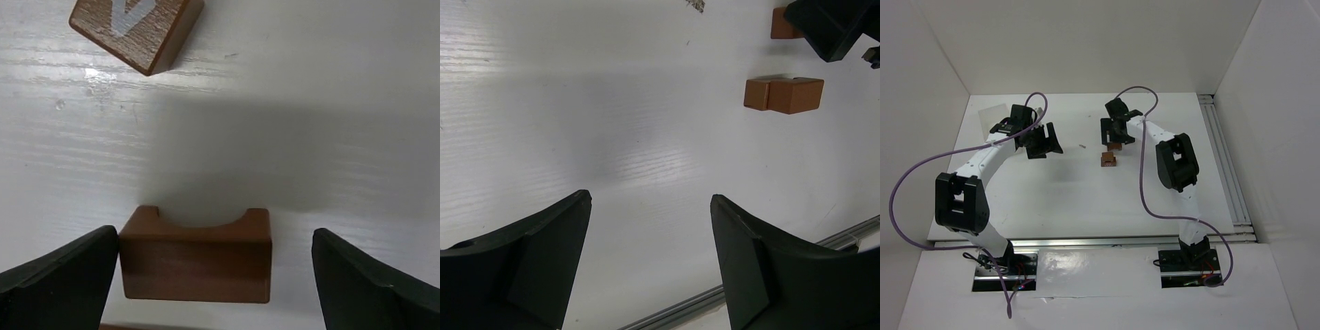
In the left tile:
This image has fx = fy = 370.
<question>What's the distance from my viewpoint to the arched reddish-brown block seen at (196, 254) in cm? Use a full sentence.</question>
<answer>The photo places the arched reddish-brown block seen at (196, 254) at a depth of 13.9 cm.</answer>
<question>side-to-side offset of the arched reddish-brown block seen at (196, 254) from fingertips
Use cm. Use a full sentence.</question>
<answer>In the left-right direction, the arched reddish-brown block seen at (196, 254) is displaced from the claw by 0.6 cm to the left.</answer>
